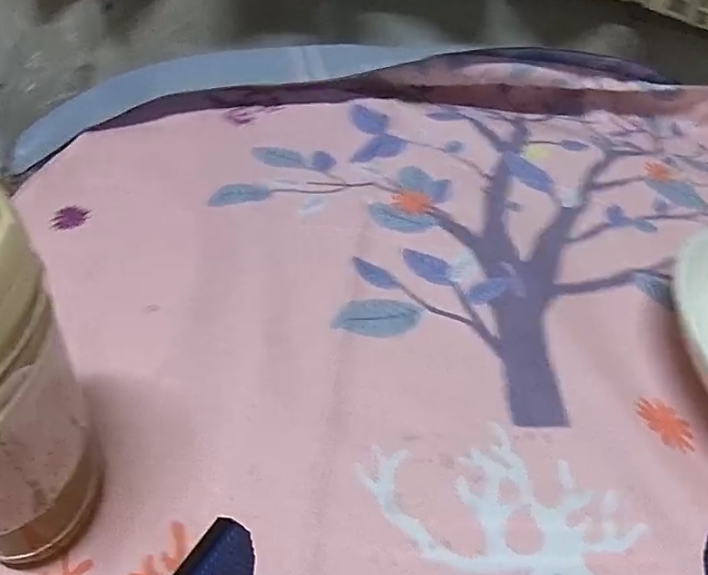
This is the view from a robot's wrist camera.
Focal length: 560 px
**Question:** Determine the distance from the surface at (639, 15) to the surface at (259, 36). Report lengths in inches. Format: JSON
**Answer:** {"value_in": 29}

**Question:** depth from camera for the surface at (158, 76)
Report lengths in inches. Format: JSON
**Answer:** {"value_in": 18}

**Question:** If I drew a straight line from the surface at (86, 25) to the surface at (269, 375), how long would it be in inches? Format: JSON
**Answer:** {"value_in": 45}

